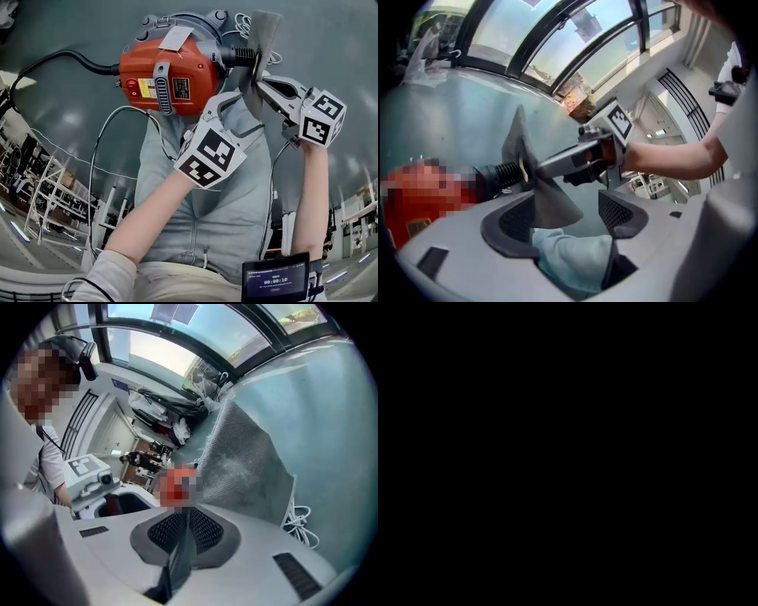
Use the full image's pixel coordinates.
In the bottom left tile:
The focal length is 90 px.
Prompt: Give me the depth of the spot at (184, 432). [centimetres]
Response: 166.0 centimetres

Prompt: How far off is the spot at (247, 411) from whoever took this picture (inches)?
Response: 26.4 inches

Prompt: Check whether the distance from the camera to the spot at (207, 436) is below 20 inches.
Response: no

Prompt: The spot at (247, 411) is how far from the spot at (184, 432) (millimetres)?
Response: 1162 millimetres

